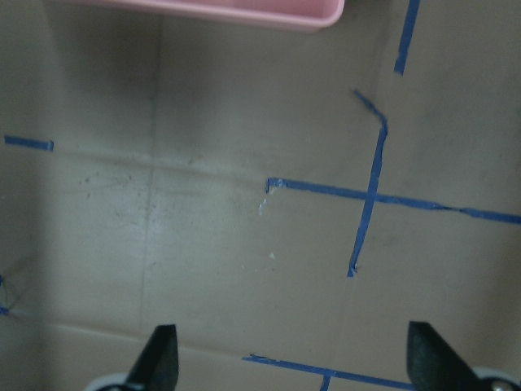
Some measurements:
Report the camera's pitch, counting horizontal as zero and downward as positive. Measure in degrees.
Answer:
74
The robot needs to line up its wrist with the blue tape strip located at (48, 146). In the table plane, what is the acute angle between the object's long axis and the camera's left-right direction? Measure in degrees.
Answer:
7
